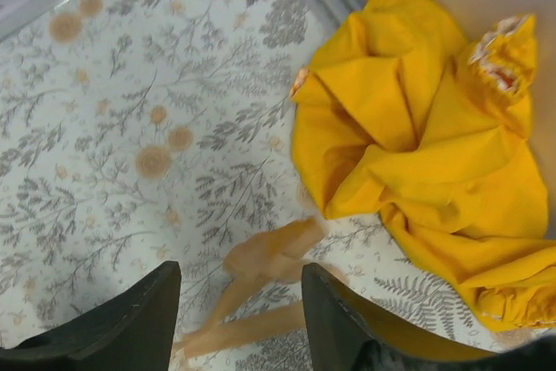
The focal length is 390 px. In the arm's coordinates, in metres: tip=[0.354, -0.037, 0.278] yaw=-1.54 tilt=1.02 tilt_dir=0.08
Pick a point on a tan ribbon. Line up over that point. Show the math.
Tan ribbon: pixel (263, 261)
Spot straight below the gripper: (264, 275)
Error right in the image ≈ -0.001 m
Error up in the image ≈ 0.015 m
Image right, in the arm's axes = (cos(yaw), sin(yaw)) = (cos(-1.54), sin(-1.54)) = (0.031, -1.000)
Image up, in the arm's axes = (-sin(yaw), cos(yaw)) = (1.000, 0.031)
Move = error right × image right + error up × image up = -0.001 × (0.031, -1.000) + 0.015 × (1.000, 0.031) = (0.015, 0.001) m
Goal = tip + move = (0.354, -0.037) + (0.015, 0.001) = (0.369, -0.036) m
Length of the move = √(0.015² + 0.001²) = 0.015 m
Already lined up (within 0.02 m)? 0.015 < 0.02, so yes
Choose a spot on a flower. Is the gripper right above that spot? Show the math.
Flower: pixel (154, 159)
Spot straight below the gripper: (264, 275)
Error right in the image ≈ -0.121 m
Error up in the image ≈ 0.131 m
Image right, in the arm's axes = (cos(yaw), sin(yaw)) = (cos(-1.54), sin(-1.54)) = (0.031, -1.000)
Image up, in the arm's axes = (-sin(yaw), cos(yaw)) = (1.000, 0.031)
Move = error right × image right + error up × image up = -0.121 × (0.031, -1.000) + 0.131 × (1.000, 0.031) = (0.127, 0.125) m
Goal = tip + move = (0.354, -0.037) + (0.127, 0.125) = (0.481, 0.088) m
Length of the move = √(0.127² + 0.125²) = 0.178 m
Lined up (within 0.02 m)? 0.178 ≥ 0.02, so no
